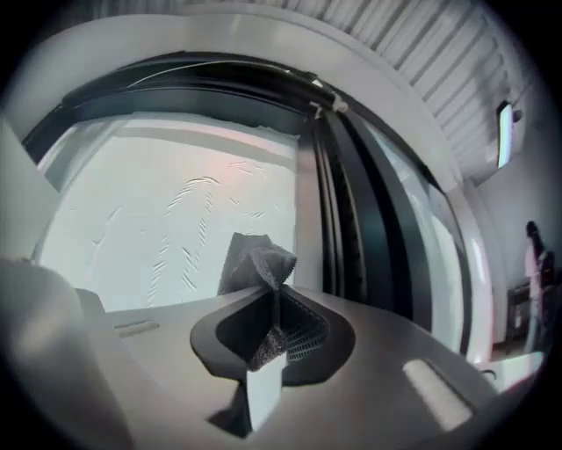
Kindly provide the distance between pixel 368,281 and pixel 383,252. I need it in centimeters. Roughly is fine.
3 cm
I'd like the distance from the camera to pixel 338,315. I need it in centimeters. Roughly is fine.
7 cm
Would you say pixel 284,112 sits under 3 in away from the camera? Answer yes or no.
no
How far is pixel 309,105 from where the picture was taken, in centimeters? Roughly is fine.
18 cm
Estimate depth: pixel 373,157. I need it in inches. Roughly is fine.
6 in
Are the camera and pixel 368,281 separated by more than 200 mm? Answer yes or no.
no
